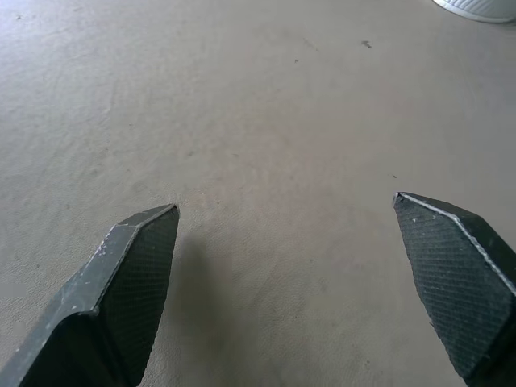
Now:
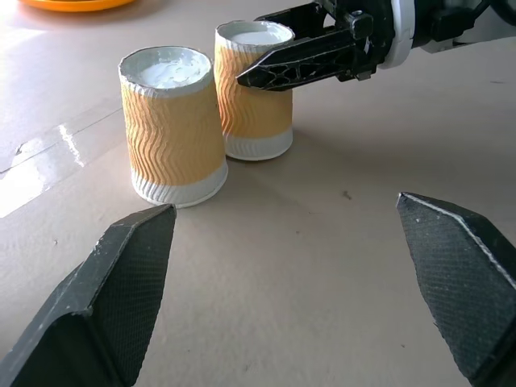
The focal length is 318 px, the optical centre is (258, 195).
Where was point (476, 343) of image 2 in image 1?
on the gripper
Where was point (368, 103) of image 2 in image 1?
out of view
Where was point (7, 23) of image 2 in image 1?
out of view
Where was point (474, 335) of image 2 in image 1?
on the gripper
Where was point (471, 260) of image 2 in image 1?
on the gripper
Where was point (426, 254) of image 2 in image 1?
on the gripper
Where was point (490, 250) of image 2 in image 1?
on the gripper
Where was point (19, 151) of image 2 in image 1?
out of view
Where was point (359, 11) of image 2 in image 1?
out of view
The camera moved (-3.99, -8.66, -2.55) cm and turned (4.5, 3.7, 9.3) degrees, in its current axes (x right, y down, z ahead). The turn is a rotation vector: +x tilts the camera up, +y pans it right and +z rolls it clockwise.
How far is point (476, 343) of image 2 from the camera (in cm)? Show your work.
In image 1: it moves with the camera, so can't triangulate
Estimated depth ≈ 6.6 cm
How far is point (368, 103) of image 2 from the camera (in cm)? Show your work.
In image 1: out of view, so can't triangulate
Estimated depth ≈ 32.5 cm
